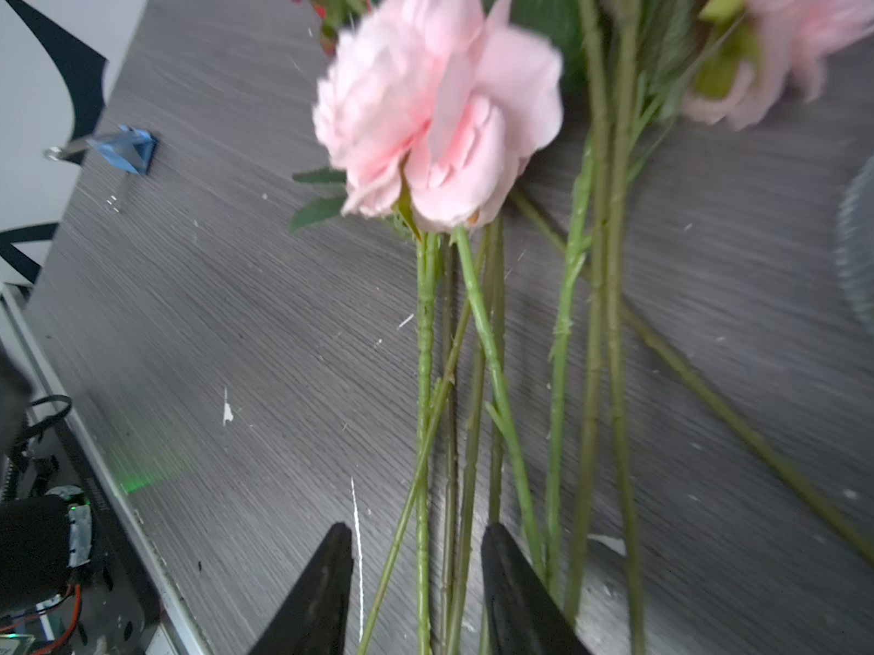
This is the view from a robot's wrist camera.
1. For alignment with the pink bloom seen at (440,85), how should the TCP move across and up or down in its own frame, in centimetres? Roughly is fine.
It's 1 cm right and 10 cm up.
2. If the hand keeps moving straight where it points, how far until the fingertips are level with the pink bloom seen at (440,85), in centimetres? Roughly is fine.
The pink bloom seen at (440,85): 5 cm.
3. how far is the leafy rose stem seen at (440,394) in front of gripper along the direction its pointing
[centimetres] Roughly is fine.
6 cm forward.
